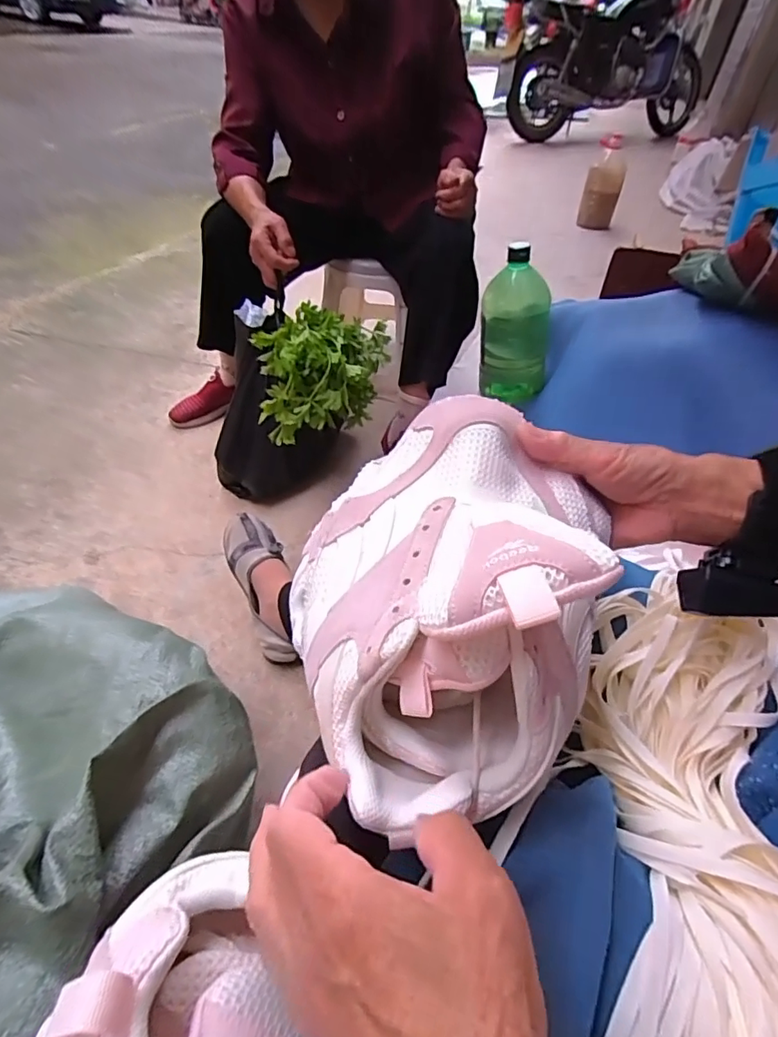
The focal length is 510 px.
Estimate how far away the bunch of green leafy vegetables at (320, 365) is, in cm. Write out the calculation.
Endpoints: (296, 309), (296, 442)
True size: about 22.2 cm
Size in pixels = 442 - 309 = 133 px
Depth = focal length * true size / size in pixels = 510 * 22.2 / 133 = 85.1 cm
